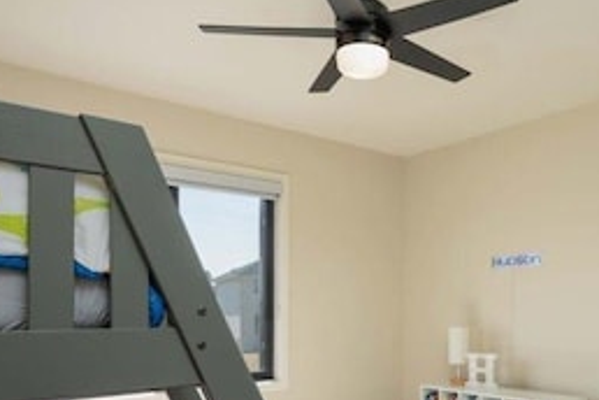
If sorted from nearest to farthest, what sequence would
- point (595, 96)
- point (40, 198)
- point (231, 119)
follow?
1. point (40, 198)
2. point (595, 96)
3. point (231, 119)

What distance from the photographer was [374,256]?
14.4ft

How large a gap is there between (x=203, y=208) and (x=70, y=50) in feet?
3.69

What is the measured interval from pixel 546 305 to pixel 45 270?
3135 millimetres

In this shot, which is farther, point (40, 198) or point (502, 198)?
point (502, 198)

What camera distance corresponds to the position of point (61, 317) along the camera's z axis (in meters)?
0.92

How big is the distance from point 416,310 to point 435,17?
9.12 feet

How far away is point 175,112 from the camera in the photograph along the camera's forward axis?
370 centimetres

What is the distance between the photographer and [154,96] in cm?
361

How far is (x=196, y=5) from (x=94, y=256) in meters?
1.79

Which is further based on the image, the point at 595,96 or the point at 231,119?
the point at 231,119

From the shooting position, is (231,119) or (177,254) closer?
(177,254)

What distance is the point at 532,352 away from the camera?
11.3ft

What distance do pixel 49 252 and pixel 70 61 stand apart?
2.48 metres

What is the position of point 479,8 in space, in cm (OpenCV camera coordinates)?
(55, -55, 182)

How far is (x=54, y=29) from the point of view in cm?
287

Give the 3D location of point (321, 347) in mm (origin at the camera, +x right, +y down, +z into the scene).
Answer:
(170, 1027, 3996)

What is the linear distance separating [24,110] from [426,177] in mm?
3719

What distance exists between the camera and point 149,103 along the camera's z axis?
11.9ft

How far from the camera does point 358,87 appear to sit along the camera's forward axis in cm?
328

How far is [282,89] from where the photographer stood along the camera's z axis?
338cm

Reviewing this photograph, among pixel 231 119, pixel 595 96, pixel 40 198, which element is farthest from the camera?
pixel 231 119

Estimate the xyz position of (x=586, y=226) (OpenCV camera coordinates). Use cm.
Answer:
(166, 16, 324)
